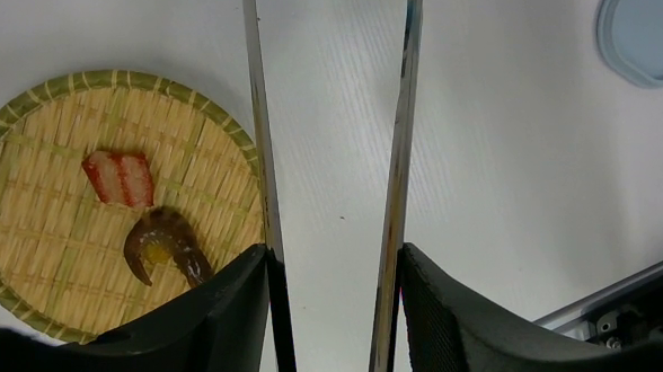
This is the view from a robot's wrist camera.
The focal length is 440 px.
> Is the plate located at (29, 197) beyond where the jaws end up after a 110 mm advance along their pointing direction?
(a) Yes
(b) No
(b) No
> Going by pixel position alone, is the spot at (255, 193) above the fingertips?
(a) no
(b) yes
(b) yes
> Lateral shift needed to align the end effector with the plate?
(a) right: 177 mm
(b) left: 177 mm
(b) left: 177 mm
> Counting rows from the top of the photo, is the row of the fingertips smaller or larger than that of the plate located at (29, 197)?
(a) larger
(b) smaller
(a) larger
